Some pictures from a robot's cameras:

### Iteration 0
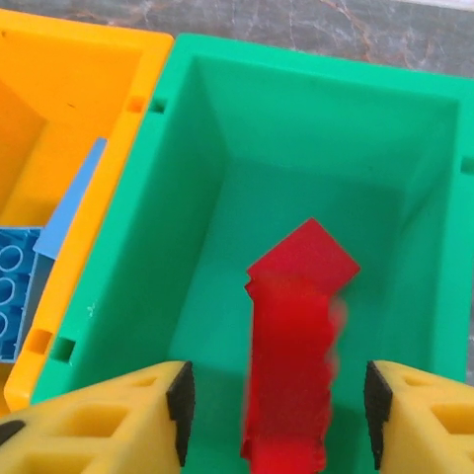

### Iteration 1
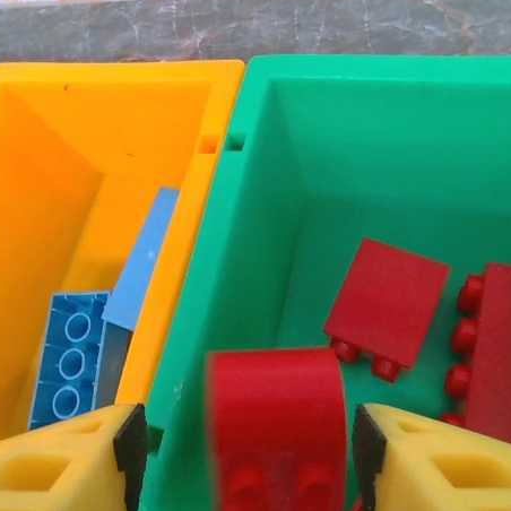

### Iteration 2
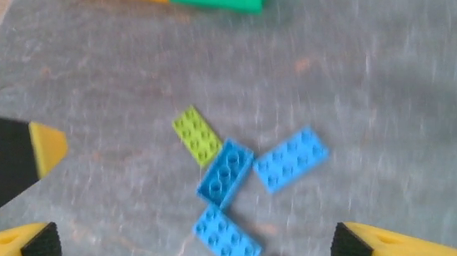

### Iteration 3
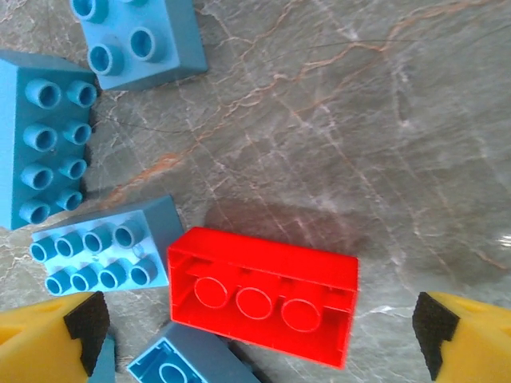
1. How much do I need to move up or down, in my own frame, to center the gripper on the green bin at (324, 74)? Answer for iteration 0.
0.063 m up
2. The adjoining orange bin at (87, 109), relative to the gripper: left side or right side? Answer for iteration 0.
left
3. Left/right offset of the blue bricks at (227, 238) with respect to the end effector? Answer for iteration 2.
0.031 m right
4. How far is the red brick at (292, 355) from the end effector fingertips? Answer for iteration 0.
0.054 m
